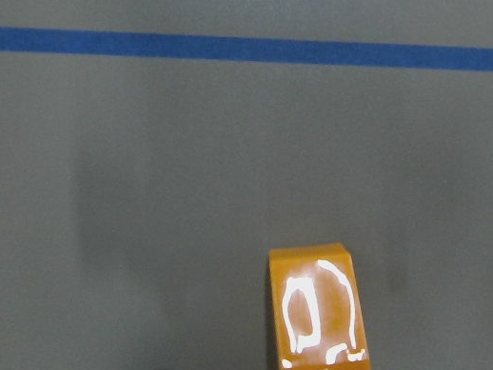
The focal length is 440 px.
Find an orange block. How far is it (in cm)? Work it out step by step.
Location: (320, 331)
Edge pixels: (274, 313), (359, 305)
Apparent size = √((359 − 274)² + (313 − 305)²) = 85 px
Real size ≈ 3.0 cm
Depth = focal length × real size ÷ apparent size = 440 × 3.0 ÷ 85 = 15.5 cm
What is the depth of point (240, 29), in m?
0.183
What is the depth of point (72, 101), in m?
0.179
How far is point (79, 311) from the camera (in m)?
0.178
